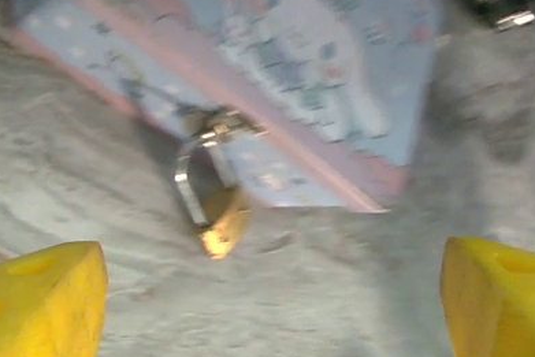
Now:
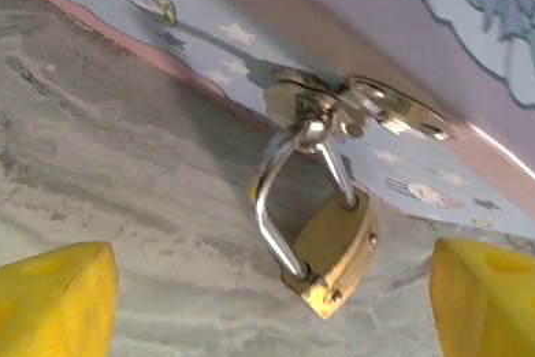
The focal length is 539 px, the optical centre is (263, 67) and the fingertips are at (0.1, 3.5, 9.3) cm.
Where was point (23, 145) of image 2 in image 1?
[55, 149]
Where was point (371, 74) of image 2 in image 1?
[230, 105]
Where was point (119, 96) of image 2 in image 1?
[104, 126]
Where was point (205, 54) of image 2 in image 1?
[153, 101]
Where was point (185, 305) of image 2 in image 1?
[136, 246]
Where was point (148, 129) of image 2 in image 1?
[118, 144]
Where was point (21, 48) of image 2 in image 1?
[56, 99]
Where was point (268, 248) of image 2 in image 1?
[183, 213]
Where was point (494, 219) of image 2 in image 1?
[307, 193]
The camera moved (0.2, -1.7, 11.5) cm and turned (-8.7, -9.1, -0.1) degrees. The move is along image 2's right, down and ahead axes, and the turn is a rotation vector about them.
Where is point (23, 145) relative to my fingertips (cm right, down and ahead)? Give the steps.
In image 1: (55, 149)
Lens distortion: small
Without the rotation = (55, 149) rotated by (8.7, 9.1, 0.1) degrees = (150, 64)
Shift in x = 150 − 23 = 127 px
Pixels from centre = 150 − 263 = -113 px
Depth = (focal length × move right − pixels from centre × move ahead) / shift = (539 × 0.2 − (-113) × 11.5) / 127 = (107.8 − (-1299.5)) / 127 = 1407.3 / 127 = 11.1 cm
Right of the camera = (x − centre x) × depth / focal length = (23 − 263) × 11.1 / 539 = -4.9 cm
Down from the camera = (y − centre y) × depth / focal length = (145 − 67) × 11.1 / 539 = 1.6 cm
From the fingertips = (right, down, depth) − fingertips = (-4.9, 1.6, 11.1) − (0.1, 3.5, 9.3) = (-5.0, -1.9, 1.8) cm
Between the fingers? no
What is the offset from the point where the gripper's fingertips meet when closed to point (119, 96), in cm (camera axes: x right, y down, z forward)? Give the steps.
In image 1: (104, 126)
Lens distortion: small
Without the rotation = (104, 126) rotated by (8.7, 9.1, 0.1) degrees = (194, 43)
Shift in x = 194 − 119 = 75 px
Pixels from centre = 194 − 263 = -69 px
Depth = (focal length × move right − pixels from centre × move ahead) / shift = (539 × 0.2 − (-69) × 11.5) / 75 = (107.8 − (-793.5)) / 75 = 901.3 / 75 = 12.0 cm
Right of the camera = (x − centre x) × depth / focal length = (119 − 263) × 12.0 / 539 = -3.2 cm
Down from the camera = (y − centre y) × depth / focal length = (96 − 67) × 12.0 / 539 = 0.6 cm
From the fingertips = (right, down, depth) − fingertips = (-3.2, 0.6, 12.0) − (0.1, 3.5, 9.3) = (-3.3, -2.9, 2.7) cm
Between the fingers? no
